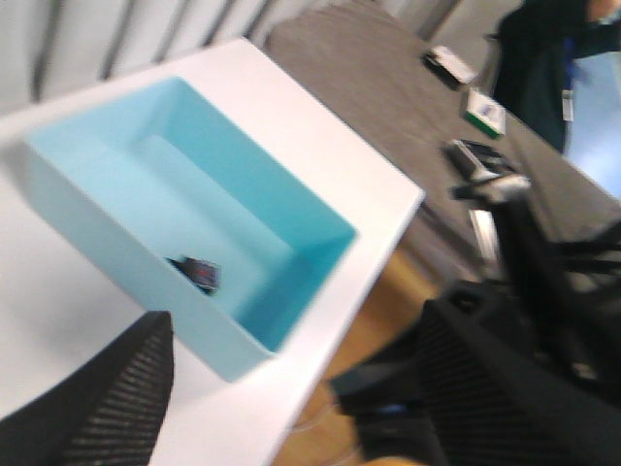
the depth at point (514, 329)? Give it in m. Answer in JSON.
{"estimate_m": 0.156}

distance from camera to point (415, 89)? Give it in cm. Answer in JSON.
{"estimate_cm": 129.3}

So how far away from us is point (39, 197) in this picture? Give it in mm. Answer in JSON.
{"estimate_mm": 499}

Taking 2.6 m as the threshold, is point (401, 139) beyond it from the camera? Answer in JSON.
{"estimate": false}

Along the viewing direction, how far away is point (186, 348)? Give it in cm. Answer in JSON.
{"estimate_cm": 51.4}

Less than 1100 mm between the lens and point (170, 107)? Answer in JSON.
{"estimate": true}

